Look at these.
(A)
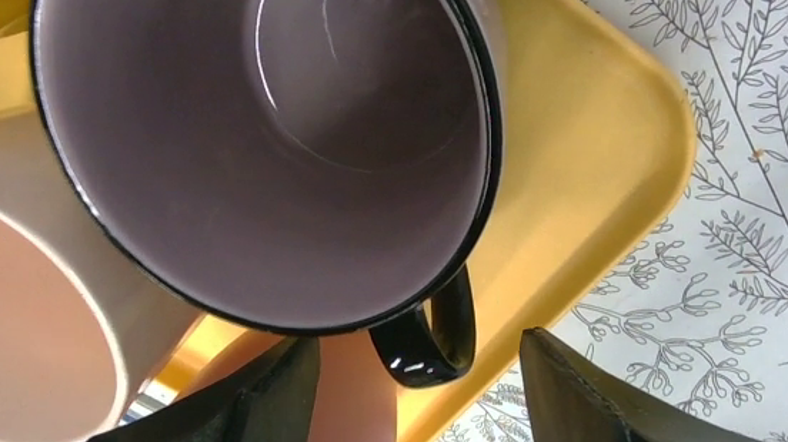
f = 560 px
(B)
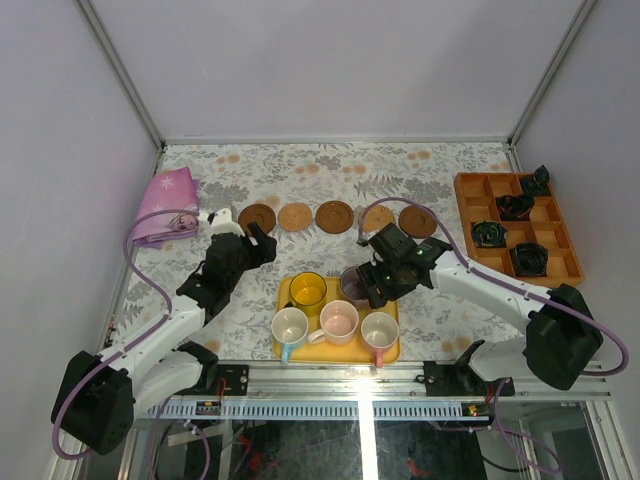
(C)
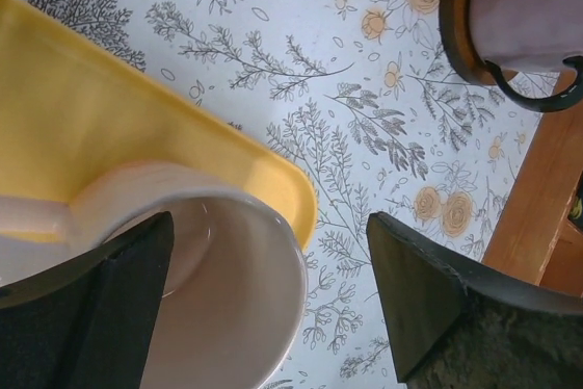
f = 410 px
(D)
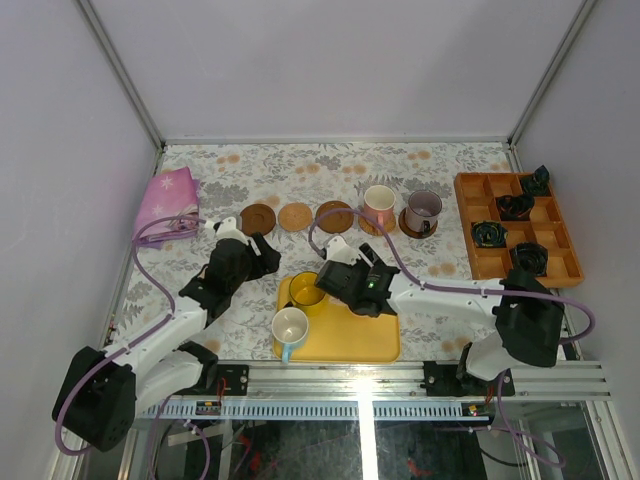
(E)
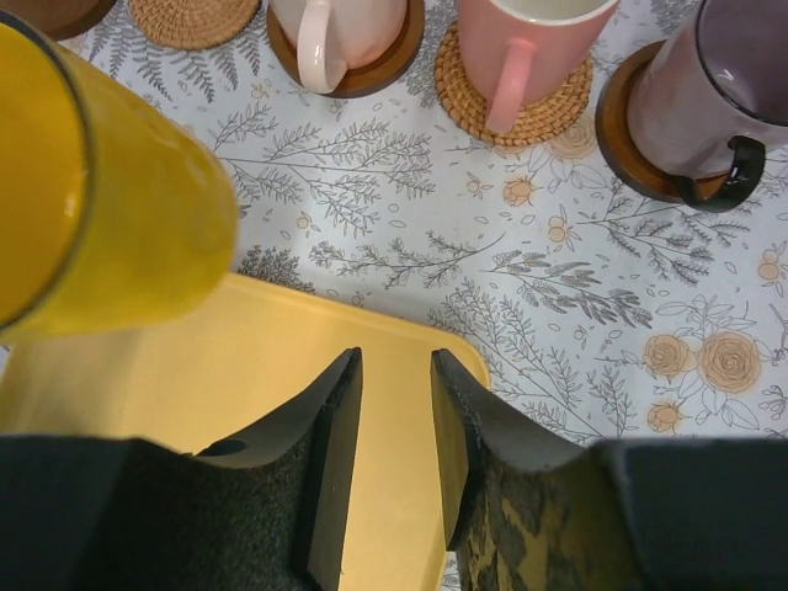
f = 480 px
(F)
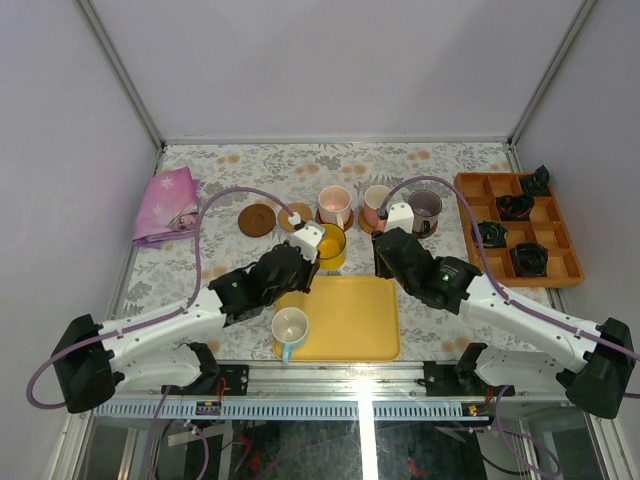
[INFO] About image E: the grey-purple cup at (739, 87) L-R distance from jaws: Right 8.5 in
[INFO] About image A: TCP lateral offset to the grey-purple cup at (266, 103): Left 1.9 in
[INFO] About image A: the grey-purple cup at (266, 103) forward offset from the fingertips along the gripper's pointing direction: 2.8 in
